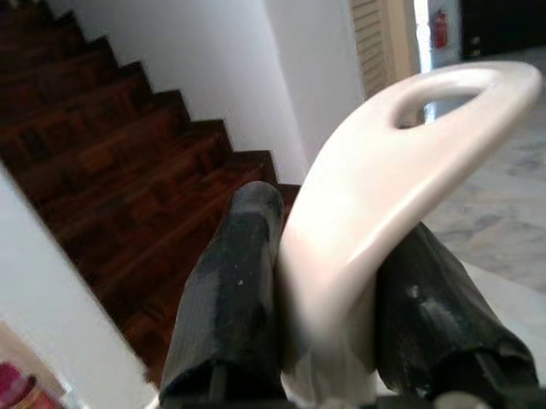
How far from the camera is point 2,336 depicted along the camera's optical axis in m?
1.05

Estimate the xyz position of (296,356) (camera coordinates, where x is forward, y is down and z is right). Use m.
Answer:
(0.063, 0.029, 0.004)

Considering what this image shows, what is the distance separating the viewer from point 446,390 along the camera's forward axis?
0.07 m

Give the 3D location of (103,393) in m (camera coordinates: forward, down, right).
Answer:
(0.856, 0.484, -0.424)

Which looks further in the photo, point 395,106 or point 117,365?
point 117,365

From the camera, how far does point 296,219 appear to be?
6.6cm

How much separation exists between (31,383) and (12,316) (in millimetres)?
367

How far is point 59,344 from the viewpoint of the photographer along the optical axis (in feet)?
2.59

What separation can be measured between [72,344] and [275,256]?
93.8 centimetres

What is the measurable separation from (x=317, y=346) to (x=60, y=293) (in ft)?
2.96

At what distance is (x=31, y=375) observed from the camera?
98.1 cm

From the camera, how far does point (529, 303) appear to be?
929 millimetres

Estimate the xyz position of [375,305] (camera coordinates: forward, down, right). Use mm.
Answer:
(63, 19, 19)

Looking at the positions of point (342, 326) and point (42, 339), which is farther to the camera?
point (42, 339)

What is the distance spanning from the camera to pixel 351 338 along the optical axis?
0.06 meters

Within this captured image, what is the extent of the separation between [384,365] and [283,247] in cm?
2.8

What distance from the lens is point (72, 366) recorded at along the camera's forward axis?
80.9 cm

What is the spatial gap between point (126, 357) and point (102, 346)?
75mm

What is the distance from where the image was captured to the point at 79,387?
0.82 meters

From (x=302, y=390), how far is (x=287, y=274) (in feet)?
0.07
